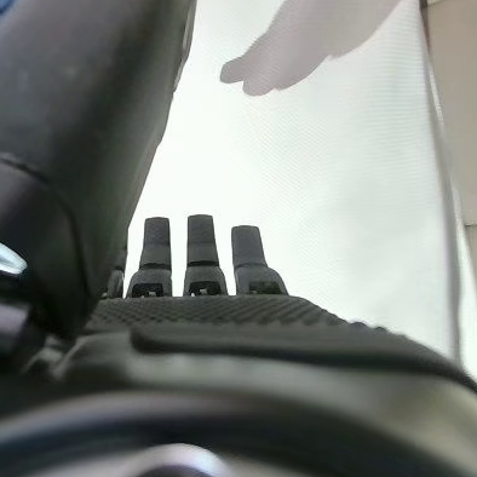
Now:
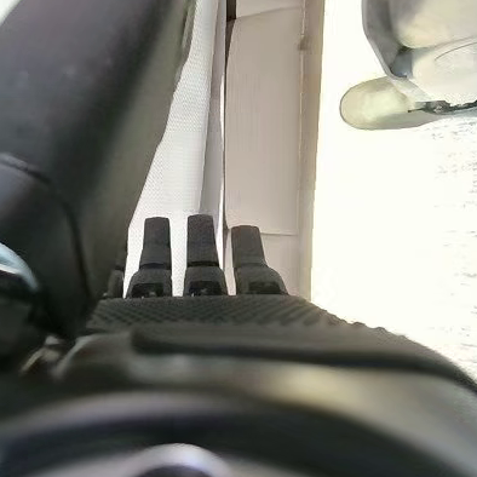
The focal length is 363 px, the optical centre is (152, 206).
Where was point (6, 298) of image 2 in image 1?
on the gripper
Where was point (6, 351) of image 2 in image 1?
on the gripper
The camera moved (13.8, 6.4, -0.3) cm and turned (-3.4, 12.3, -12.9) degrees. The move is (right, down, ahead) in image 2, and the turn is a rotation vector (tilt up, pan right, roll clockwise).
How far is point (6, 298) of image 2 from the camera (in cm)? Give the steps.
Same point in image 1: it moves with the camera, so can't triangulate
Depth ≈ 5.5 cm
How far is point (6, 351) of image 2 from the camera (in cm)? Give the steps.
Same point in image 1: it moves with the camera, so can't triangulate
Depth ≈ 5.2 cm
